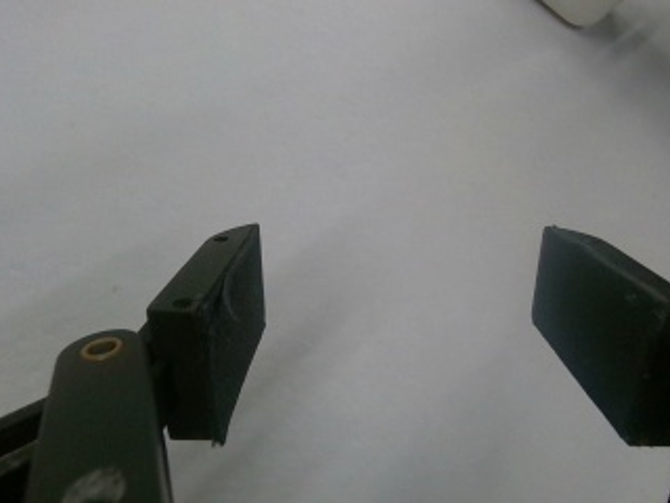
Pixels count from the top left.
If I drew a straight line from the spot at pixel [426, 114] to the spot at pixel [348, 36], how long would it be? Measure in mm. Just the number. 60
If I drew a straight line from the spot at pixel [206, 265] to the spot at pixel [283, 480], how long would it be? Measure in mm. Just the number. 81
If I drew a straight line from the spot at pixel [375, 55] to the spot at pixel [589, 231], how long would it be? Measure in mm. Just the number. 142
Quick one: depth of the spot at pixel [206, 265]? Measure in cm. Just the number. 8.4
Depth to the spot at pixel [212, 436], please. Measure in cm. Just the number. 7.5
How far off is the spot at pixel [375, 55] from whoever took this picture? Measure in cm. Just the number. 23.8
